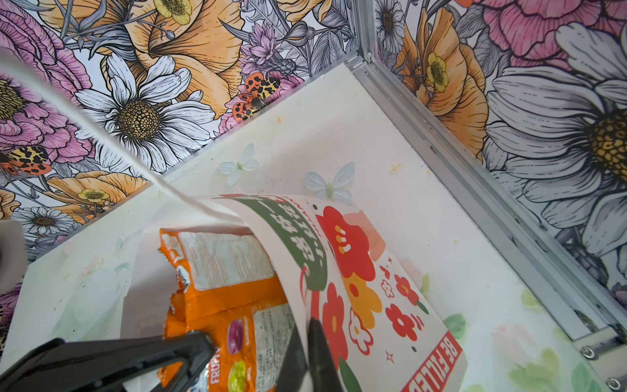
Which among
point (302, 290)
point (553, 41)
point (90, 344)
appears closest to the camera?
point (302, 290)

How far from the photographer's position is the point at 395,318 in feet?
0.618

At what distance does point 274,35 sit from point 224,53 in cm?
11.8

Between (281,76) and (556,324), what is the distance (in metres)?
0.654

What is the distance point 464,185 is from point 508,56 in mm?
168

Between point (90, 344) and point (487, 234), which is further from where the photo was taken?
point (487, 234)

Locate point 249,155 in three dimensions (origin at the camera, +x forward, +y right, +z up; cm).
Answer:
(55.1, -14.6, 11.6)

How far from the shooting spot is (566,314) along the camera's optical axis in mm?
266

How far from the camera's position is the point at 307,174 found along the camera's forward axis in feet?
1.540

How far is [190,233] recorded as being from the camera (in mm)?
169

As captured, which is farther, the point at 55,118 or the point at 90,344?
the point at 55,118

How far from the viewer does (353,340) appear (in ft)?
0.448

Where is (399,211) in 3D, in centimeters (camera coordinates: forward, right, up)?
(37.3, 15.6, -1.1)

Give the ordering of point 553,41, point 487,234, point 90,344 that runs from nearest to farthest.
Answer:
point 90,344 → point 553,41 → point 487,234

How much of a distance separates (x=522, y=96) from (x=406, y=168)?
0.165 meters

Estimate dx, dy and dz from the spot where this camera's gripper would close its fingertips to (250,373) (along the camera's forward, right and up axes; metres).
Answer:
(0.052, -0.039, -0.055)

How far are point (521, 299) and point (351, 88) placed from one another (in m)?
0.475

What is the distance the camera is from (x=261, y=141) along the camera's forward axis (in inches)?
21.89

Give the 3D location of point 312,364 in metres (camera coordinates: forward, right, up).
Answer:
(0.069, 0.001, -0.047)

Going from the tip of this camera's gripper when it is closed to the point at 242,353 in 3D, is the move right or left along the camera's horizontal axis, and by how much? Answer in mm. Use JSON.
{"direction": "left", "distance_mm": 44}

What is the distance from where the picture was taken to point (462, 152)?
1.343 feet

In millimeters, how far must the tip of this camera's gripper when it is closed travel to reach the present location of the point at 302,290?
15

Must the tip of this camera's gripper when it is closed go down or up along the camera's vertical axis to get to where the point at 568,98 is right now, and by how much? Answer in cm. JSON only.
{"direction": "up", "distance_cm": 15.5}

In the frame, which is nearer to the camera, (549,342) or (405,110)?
(549,342)

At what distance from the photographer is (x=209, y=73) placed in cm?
50.6

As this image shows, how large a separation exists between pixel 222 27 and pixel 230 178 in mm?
295

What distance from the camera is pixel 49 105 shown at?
0.449 meters
